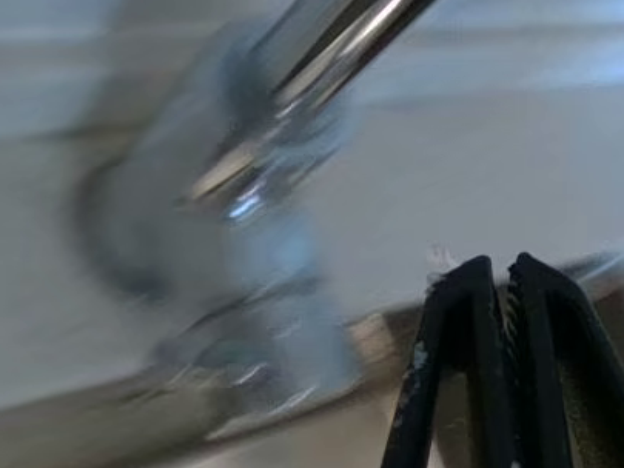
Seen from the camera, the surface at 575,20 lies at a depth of 17 in.
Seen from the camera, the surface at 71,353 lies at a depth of 13 in.
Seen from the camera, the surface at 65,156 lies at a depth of 13 in.
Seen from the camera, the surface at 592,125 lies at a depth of 20 in.
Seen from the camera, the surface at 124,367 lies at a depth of 13 in.
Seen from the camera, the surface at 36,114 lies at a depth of 12 in.
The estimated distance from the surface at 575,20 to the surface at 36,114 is 9 in.
